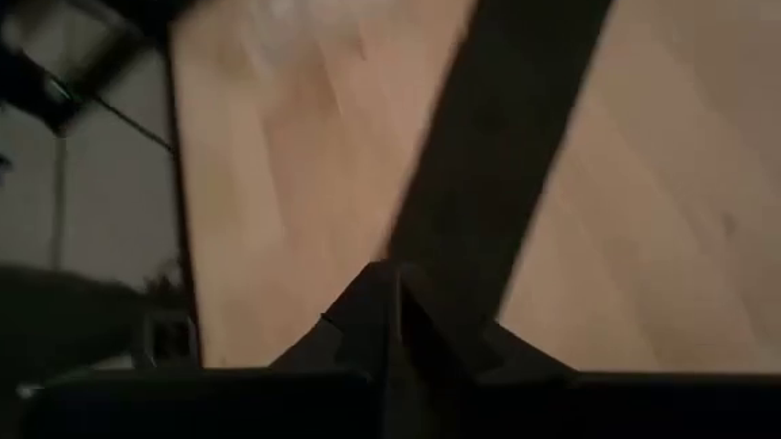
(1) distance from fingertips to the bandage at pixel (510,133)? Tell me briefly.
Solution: 22.3 cm, roughly.
